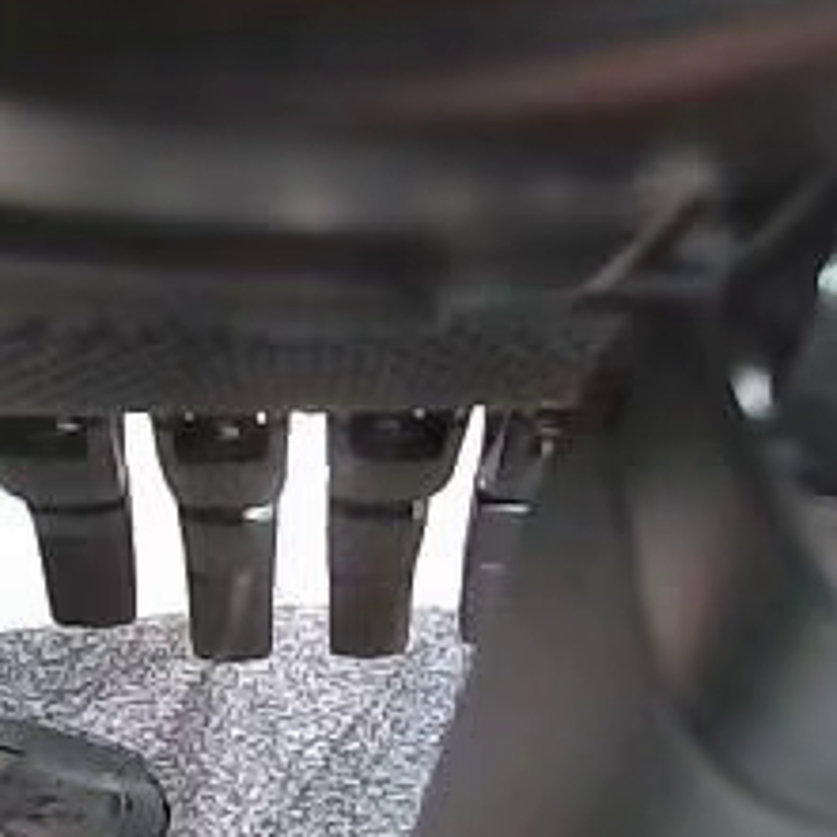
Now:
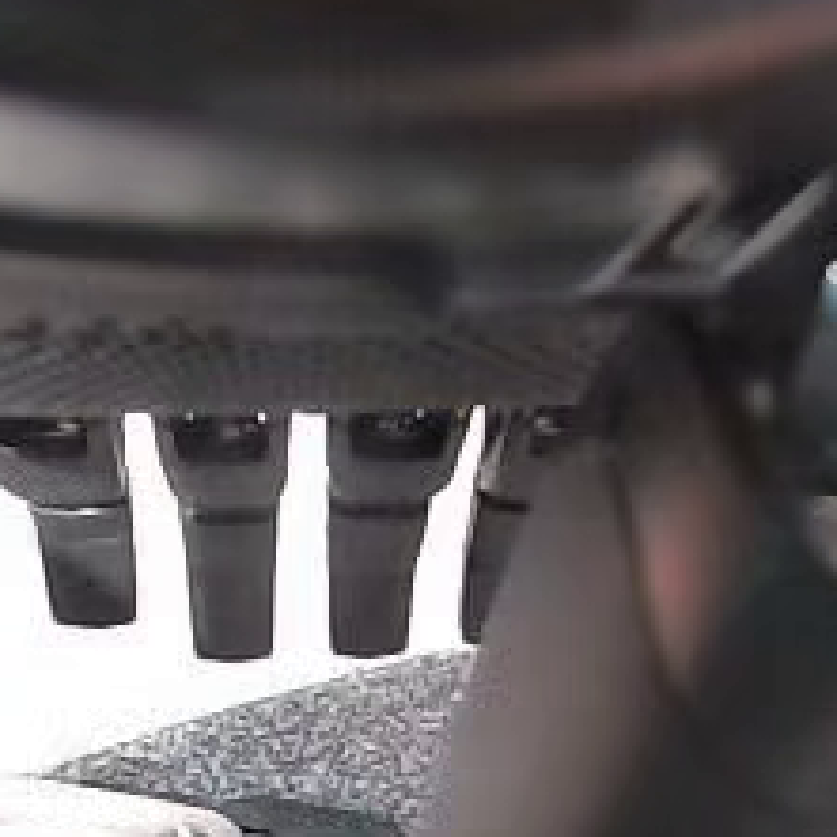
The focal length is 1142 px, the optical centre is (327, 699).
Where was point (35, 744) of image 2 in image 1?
out of view
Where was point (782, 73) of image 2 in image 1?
on the gripper
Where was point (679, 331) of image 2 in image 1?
on the gripper
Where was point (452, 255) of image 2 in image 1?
on the gripper
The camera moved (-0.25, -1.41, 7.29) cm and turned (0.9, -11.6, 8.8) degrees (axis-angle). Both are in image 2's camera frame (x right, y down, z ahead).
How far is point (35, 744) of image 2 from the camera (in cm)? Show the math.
Match in image 1: out of view, so can't triangulate
Estimated depth ~ 60.3 cm
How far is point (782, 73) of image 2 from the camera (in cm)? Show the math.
Match in image 1: it moves with the camera, so can't triangulate
Estimated depth ~ 4.8 cm
